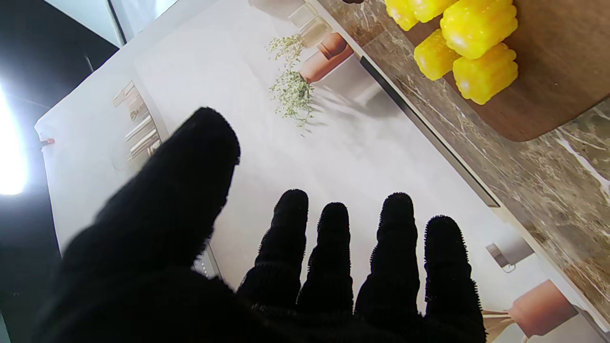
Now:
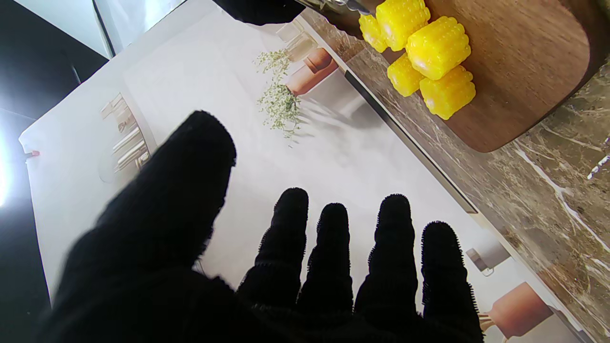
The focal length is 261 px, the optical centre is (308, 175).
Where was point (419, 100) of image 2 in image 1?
[445, 85]
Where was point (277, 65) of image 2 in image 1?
[290, 51]
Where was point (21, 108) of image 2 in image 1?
[37, 97]
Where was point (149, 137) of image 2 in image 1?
[161, 126]
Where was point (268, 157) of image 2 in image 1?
[280, 147]
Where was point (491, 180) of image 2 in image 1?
[521, 172]
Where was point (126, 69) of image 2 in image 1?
[137, 57]
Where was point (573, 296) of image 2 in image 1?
[605, 297]
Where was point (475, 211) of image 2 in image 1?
[498, 205]
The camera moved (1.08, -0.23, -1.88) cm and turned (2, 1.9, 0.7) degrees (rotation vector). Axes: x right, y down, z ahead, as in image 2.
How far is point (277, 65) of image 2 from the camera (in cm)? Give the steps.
Same point in image 1: (290, 51)
Lens distortion: small
With the camera's turn undone = (290, 51) rotated by (-2, -1.9, -0.7) degrees = (280, 62)
Parallax in x = 280 - 277 = 3 px, too small to triangulate
Depth by eye ≈ 83.6 cm
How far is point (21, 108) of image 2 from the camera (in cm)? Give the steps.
Same point in image 1: (37, 97)
Lens distortion: too large to triangulate
Depth by eye ≈ 235.4 cm
